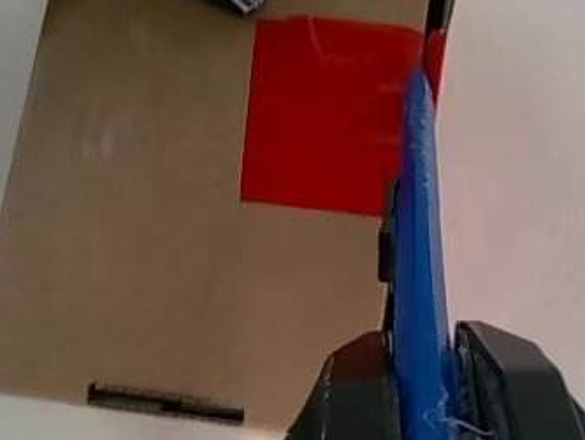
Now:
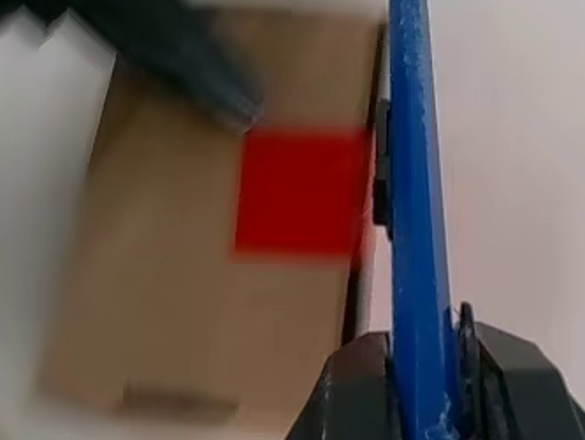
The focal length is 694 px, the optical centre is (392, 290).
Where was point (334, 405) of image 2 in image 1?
on the gripper
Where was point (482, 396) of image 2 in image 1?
on the gripper
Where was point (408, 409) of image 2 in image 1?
on the gripper
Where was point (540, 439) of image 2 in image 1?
on the gripper
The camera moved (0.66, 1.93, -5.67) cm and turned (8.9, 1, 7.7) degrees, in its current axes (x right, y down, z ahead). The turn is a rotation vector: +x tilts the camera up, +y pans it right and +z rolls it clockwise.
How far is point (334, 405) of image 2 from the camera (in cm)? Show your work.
Same point in image 1: it moves with the camera, so can't triangulate
Estimated depth ≈ 7.2 cm
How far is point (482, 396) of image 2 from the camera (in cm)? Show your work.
Same point in image 1: it moves with the camera, so can't triangulate
Estimated depth ≈ 7.7 cm
